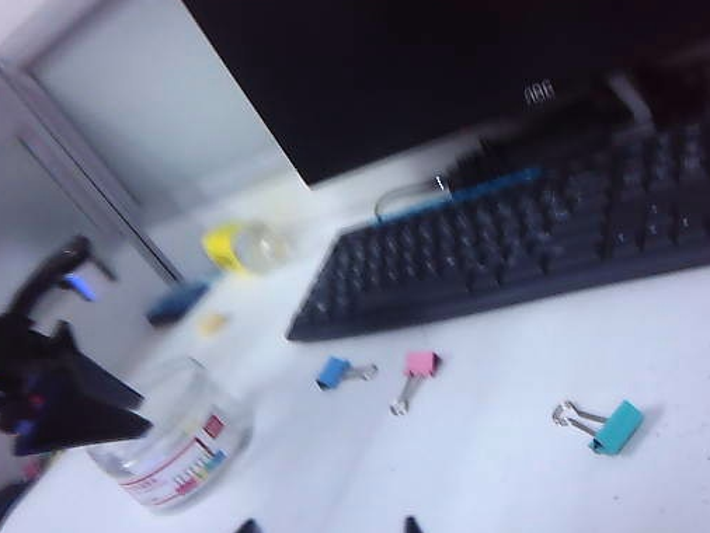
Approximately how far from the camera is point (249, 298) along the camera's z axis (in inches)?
29.14

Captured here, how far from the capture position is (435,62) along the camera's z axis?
509mm

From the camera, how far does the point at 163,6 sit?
0.742m

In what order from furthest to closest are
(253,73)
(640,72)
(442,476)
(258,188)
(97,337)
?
(97,337)
(258,188)
(253,73)
(640,72)
(442,476)

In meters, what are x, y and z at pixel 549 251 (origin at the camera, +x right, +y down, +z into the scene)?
(0.132, -0.010, 0.427)

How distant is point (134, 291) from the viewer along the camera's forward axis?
1.007 meters

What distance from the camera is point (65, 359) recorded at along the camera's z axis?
1.401 feet

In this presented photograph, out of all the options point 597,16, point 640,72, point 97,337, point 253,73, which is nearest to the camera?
point 597,16

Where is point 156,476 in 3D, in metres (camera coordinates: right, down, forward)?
(-0.140, 0.148, 0.459)

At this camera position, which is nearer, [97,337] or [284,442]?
[284,442]

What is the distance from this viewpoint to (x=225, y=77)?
76.7 centimetres

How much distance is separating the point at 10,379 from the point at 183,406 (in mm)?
110

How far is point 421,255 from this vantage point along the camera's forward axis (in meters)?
0.518

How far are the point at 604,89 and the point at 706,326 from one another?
0.921ft

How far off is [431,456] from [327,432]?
0.098 metres

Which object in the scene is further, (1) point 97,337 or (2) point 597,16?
(1) point 97,337

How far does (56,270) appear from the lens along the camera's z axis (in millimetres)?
415

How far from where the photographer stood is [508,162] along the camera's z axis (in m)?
0.567

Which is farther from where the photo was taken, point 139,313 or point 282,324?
point 139,313

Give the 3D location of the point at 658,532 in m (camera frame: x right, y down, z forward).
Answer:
(0.125, 0.110, 0.255)

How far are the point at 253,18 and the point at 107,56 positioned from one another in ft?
1.155

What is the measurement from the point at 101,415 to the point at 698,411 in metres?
0.353

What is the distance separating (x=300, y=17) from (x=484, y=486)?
402mm
